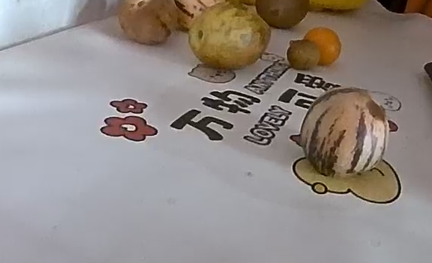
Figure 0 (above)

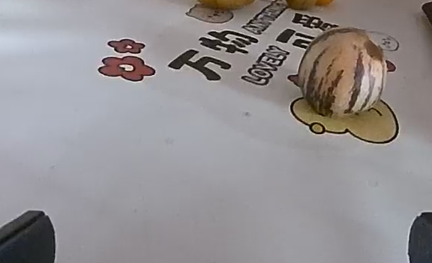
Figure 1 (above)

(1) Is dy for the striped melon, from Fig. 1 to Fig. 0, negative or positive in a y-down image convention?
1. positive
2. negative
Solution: 1
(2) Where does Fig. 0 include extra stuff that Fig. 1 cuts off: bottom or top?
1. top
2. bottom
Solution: 1
